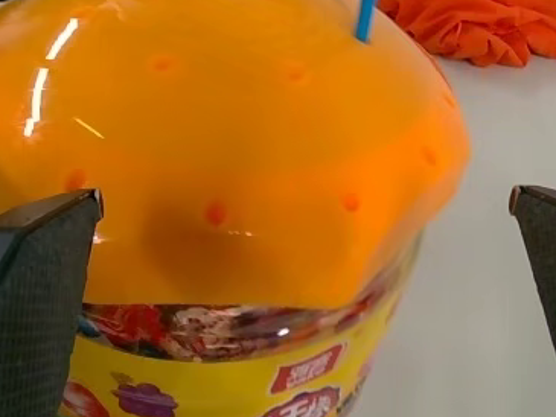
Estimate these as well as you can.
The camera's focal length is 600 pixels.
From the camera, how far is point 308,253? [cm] 13.0 cm
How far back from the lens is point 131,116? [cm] 13.0 cm
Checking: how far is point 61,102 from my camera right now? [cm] 13.3 cm
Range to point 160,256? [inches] 5.0 in
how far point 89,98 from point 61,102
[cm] 0.6 cm
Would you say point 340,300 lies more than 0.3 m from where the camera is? No
